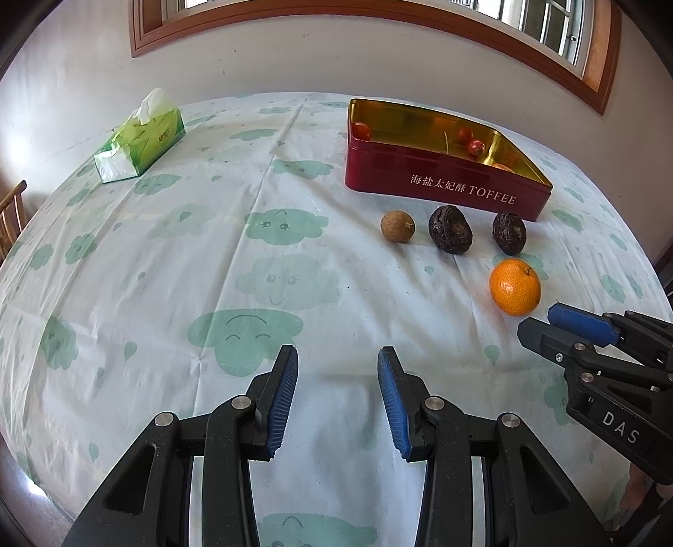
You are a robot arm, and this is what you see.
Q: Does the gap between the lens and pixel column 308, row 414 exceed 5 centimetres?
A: Yes.
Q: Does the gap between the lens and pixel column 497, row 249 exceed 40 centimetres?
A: No.
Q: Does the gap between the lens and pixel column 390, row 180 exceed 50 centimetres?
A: No.
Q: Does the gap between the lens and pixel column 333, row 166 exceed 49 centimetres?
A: No.
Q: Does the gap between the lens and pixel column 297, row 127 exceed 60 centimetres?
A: No.
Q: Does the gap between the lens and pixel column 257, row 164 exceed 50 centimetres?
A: No.
